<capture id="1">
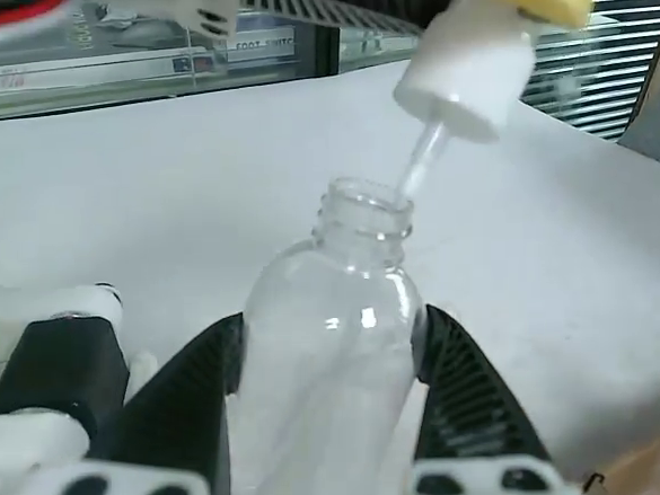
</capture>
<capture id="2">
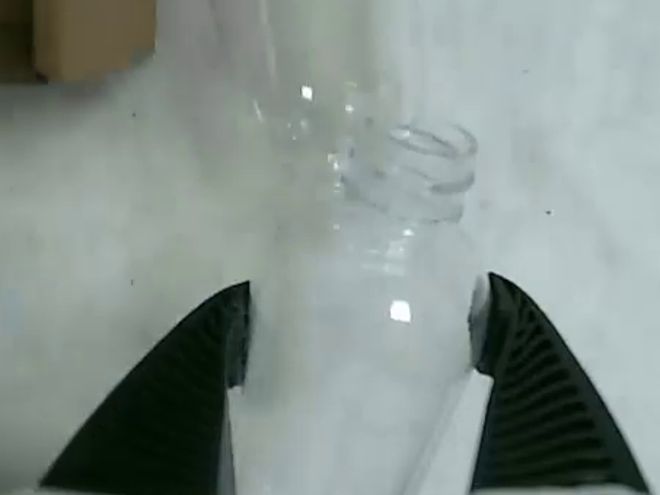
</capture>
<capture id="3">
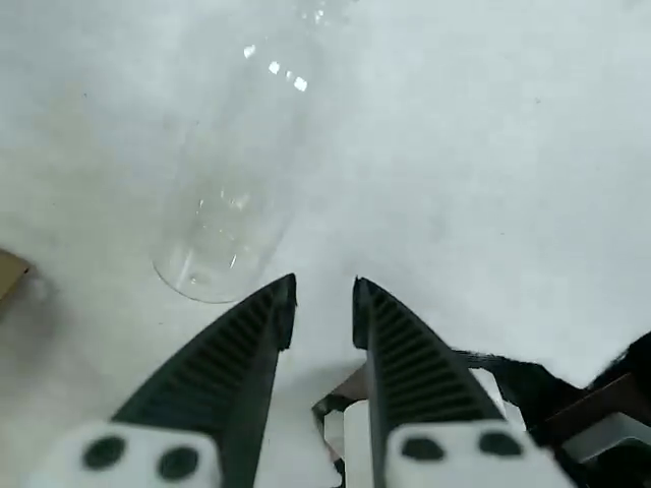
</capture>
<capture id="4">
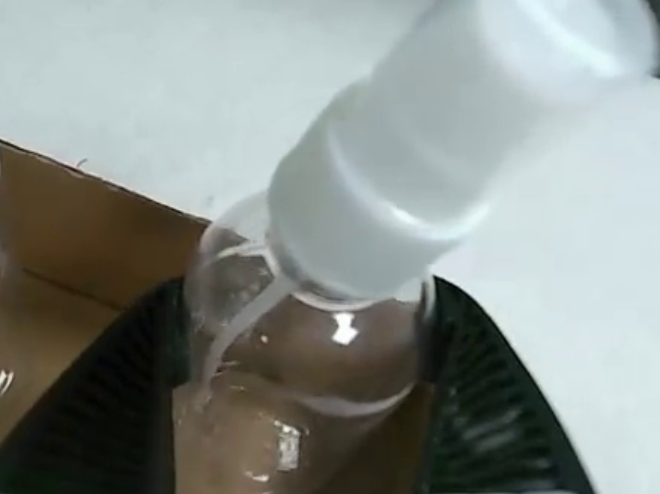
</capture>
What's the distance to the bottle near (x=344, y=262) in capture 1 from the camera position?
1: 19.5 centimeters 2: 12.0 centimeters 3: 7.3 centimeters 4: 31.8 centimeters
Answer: 2
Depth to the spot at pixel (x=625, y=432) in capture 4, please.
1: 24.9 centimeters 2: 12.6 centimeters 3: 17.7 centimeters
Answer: 3
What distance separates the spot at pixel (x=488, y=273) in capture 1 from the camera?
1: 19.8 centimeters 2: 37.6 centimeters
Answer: 2
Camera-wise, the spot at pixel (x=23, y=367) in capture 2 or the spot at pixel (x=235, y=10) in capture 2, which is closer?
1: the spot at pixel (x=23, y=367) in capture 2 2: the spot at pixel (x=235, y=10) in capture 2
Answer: 2
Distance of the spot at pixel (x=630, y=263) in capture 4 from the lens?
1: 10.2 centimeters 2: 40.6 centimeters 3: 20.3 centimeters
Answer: 3
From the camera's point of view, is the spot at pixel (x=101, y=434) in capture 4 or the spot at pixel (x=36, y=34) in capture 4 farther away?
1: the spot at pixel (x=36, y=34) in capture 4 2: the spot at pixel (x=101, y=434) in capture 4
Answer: 1
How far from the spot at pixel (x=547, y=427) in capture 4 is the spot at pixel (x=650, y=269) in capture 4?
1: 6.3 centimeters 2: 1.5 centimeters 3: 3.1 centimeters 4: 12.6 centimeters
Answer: 4
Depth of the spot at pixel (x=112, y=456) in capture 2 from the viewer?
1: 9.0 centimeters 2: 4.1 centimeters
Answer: 1
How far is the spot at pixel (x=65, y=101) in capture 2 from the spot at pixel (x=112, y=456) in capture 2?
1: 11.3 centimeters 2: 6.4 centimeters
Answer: 1
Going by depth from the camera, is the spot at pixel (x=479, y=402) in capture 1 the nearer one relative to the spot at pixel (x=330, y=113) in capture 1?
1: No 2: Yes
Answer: 2
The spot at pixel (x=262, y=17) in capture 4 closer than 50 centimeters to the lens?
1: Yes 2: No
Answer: 1
